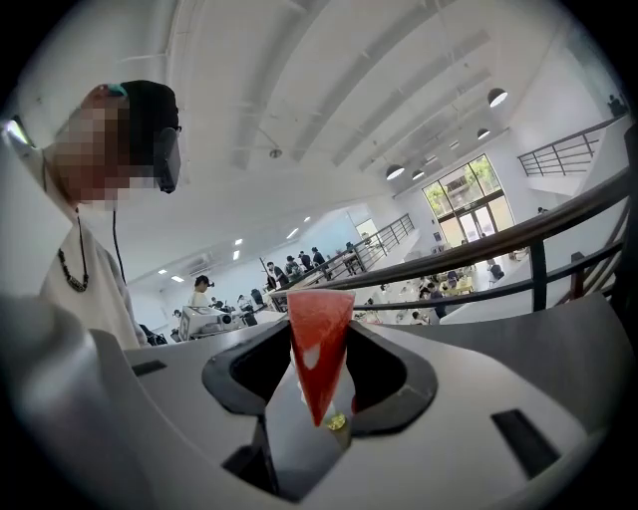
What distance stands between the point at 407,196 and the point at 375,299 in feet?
15.972

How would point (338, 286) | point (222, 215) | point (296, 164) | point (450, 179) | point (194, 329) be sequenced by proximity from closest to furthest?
point (194, 329) → point (338, 286) → point (222, 215) → point (296, 164) → point (450, 179)

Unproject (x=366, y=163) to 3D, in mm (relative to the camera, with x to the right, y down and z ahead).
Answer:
(1541, -2968, 4494)

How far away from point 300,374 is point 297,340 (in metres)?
0.026

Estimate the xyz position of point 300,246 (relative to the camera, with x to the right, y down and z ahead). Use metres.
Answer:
(-0.757, -0.261, 5.898)

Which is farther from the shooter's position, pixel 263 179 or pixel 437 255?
pixel 263 179

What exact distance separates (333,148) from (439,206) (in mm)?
5183

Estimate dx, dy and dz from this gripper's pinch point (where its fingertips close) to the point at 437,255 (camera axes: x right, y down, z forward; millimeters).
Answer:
(474, -44, 411)

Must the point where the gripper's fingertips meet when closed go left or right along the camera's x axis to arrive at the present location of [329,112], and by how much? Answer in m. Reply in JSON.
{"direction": "right", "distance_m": 0.192}

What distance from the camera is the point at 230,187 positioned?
253.7 centimetres

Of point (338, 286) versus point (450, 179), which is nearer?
point (338, 286)

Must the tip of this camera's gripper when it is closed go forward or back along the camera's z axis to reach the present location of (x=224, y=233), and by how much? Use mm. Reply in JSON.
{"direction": "forward", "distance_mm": 2314}

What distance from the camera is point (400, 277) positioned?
0.651m

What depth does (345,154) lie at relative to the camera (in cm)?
368.1

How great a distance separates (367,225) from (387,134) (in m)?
3.095

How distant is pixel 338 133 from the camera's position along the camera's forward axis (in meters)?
2.998

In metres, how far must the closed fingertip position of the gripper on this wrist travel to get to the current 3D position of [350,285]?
0.852

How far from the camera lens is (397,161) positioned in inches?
192.01

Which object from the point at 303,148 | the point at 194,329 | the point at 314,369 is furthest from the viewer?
the point at 303,148

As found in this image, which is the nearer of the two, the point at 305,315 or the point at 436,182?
the point at 305,315

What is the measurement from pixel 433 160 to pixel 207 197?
710.0 centimetres

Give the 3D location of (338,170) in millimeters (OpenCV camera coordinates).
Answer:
(573, -2547, 4329)

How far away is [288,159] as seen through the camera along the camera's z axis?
10.416ft

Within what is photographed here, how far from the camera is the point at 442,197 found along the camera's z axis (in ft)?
16.964

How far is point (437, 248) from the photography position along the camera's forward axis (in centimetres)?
572.4

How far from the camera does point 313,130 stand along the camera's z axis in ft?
8.726

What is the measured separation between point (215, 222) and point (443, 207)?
7794 mm
